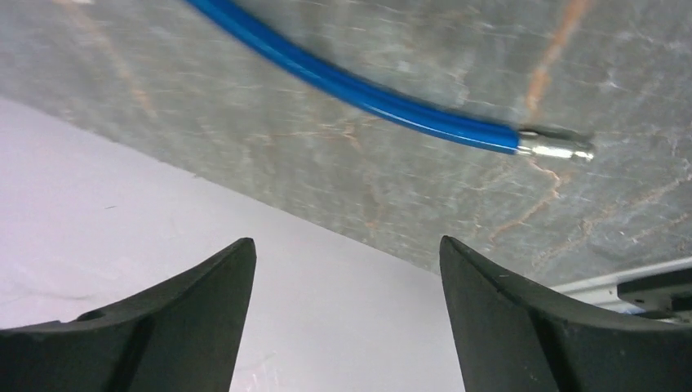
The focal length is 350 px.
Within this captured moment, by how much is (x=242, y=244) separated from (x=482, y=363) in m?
0.088

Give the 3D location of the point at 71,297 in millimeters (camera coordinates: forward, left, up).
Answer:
(355, 285, -102)

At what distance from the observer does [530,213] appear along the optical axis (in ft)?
0.746

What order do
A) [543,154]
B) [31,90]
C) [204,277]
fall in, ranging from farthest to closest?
[31,90] > [543,154] > [204,277]

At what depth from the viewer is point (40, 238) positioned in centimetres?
36.8

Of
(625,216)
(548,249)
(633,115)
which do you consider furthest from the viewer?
(548,249)

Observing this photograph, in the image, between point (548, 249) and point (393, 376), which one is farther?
point (393, 376)

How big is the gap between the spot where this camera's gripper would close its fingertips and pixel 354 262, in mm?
300

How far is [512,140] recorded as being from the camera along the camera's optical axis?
0.166m

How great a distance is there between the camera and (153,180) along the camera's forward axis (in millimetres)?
419

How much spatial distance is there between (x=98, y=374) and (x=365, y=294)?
1.285 ft

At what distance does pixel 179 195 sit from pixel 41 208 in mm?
138

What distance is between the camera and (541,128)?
0.541ft

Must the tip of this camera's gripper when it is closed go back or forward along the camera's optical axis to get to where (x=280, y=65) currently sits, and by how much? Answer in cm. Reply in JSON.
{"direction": "forward", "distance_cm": 2.1}

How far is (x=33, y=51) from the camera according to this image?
0.812ft

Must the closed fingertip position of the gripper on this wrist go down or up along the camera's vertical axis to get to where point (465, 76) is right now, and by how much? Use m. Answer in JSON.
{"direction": "up", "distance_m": 0.071}

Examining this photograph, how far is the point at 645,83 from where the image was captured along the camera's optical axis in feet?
0.428

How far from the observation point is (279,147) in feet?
0.839

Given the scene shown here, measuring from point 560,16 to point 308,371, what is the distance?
1.263ft

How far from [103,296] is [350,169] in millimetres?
305

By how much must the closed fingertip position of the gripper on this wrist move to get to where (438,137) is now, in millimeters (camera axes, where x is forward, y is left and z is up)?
(27, -46, 48)

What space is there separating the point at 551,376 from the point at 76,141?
0.512 meters

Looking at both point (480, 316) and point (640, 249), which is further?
point (640, 249)

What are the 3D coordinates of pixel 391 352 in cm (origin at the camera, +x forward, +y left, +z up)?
(41.5, -4.7, -18.3)

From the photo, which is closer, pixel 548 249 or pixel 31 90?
pixel 548 249

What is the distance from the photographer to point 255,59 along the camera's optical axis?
0.606 ft

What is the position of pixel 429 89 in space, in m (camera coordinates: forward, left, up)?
(0.166, -0.037, 0.051)
